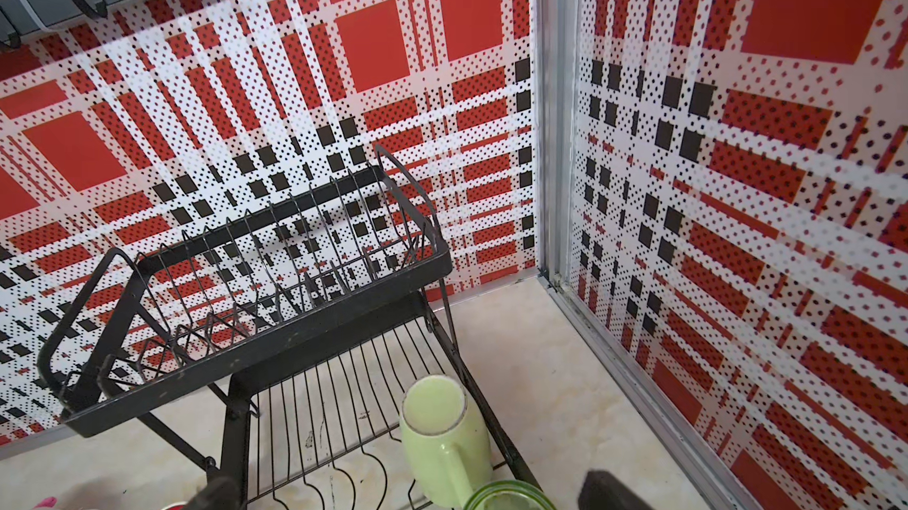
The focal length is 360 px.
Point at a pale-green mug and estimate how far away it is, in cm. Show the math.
Location: (444, 433)
Edge pixels: (406, 455), (486, 427)
Apparent size = sqrt((486 - 406)^2 + (455 - 427)^2) = 85 px
Physical size ≈ 7.3 cm
Depth = focal length * physical size / apparent size = 360 * 7.3 / 85 = 30.9 cm
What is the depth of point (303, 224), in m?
0.53
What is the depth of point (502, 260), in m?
0.61
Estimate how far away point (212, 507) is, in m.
0.09
